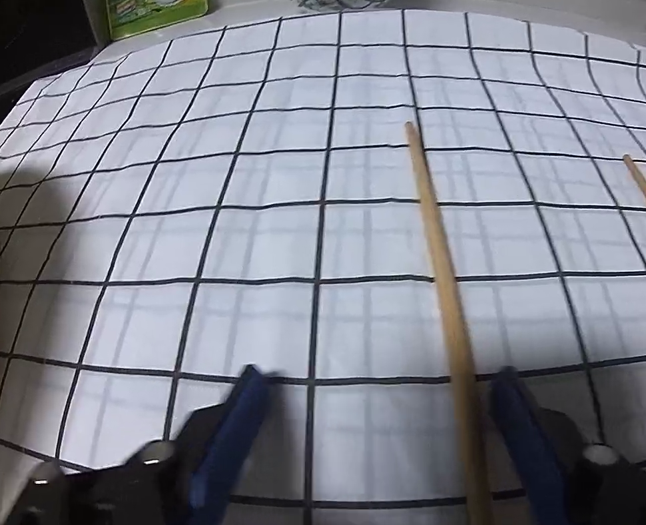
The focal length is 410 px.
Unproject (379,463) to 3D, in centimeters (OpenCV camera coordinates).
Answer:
(1.5, 5.8, 10.6)

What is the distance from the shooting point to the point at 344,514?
0.098 metres

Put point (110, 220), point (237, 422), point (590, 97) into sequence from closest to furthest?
point (237, 422) → point (110, 220) → point (590, 97)

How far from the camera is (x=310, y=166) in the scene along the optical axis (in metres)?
0.187

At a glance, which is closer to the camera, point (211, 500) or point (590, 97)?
point (211, 500)

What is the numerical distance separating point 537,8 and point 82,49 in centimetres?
51.3

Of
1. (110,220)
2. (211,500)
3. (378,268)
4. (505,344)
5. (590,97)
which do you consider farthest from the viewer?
(590,97)

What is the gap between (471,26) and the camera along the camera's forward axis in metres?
0.245

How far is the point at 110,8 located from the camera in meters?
0.361

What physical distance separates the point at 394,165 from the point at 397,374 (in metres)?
0.100

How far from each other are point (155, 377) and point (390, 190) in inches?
4.72

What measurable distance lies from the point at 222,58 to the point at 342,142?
0.143 metres

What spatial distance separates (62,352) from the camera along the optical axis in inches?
5.48

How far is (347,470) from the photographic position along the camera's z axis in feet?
0.347

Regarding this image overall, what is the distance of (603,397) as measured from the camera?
106mm

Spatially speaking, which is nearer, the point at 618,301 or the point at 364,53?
the point at 618,301

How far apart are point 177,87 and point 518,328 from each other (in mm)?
255

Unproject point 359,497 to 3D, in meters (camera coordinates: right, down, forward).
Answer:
(0.009, 0.066, 0.101)

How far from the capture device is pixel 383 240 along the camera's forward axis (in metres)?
0.156

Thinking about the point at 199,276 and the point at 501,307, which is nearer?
the point at 501,307

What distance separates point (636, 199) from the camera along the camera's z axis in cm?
15.8

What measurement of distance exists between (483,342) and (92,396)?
0.460 feet

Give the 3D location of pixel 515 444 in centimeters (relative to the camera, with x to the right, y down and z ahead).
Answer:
(4.7, 4.6, 8.6)
